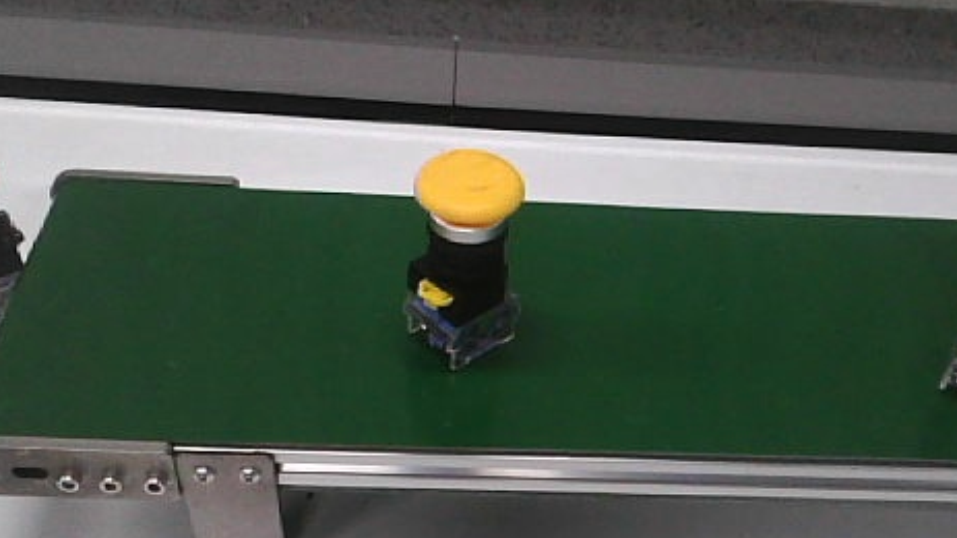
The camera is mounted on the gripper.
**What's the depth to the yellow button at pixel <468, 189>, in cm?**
34.3 cm.

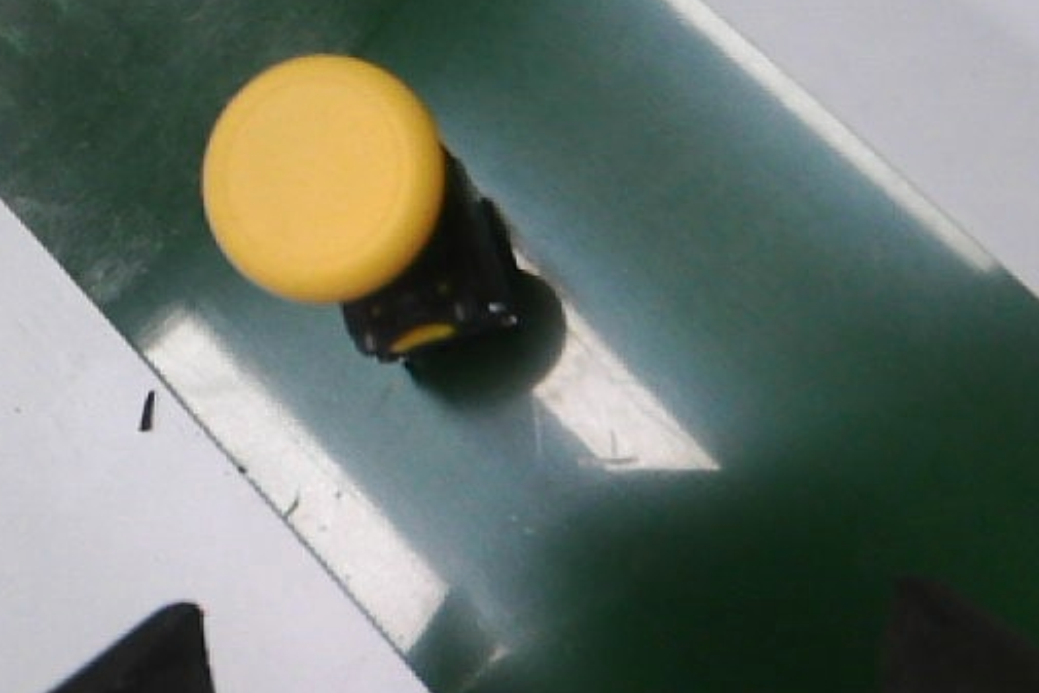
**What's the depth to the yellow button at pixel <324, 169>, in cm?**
14.3 cm.

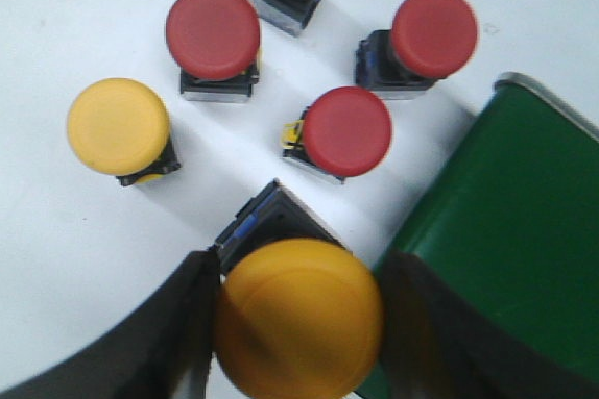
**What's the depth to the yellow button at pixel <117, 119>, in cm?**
19.9 cm.

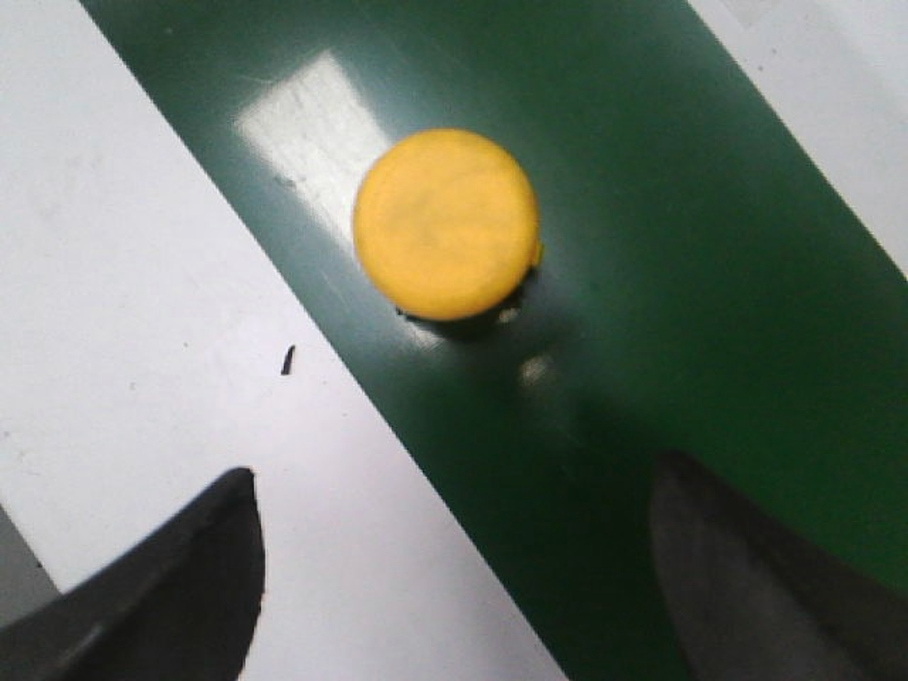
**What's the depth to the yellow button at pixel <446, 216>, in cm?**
13.4 cm.

